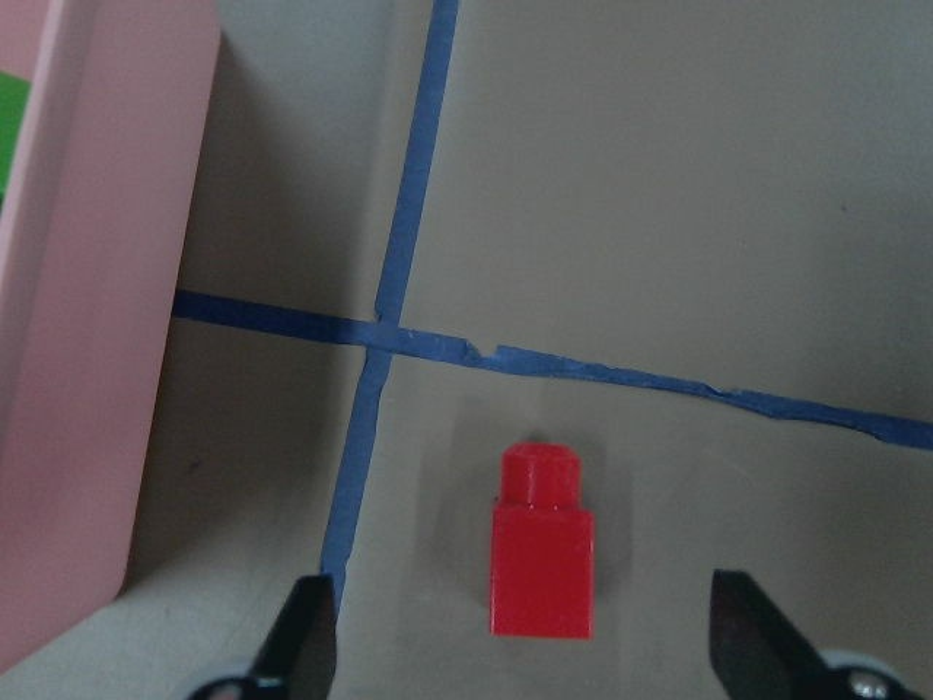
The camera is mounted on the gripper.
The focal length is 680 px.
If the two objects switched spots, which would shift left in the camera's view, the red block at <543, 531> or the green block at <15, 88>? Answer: the red block
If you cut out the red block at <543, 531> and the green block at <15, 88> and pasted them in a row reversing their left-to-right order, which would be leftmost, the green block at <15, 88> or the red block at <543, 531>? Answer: the red block
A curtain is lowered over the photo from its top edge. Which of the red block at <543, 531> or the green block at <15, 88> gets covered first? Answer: the green block
